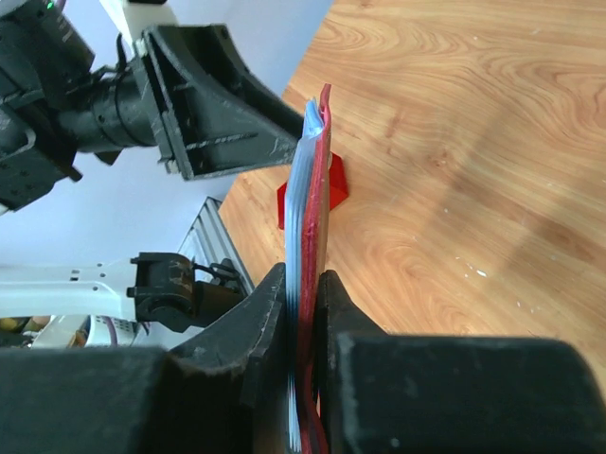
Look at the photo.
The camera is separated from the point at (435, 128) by 40 cm.
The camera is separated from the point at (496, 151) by 34 cm.
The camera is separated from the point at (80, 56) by 30 cm.
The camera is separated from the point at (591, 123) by 28 cm.
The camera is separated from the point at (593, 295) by 25 cm.
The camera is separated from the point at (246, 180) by 72 cm.
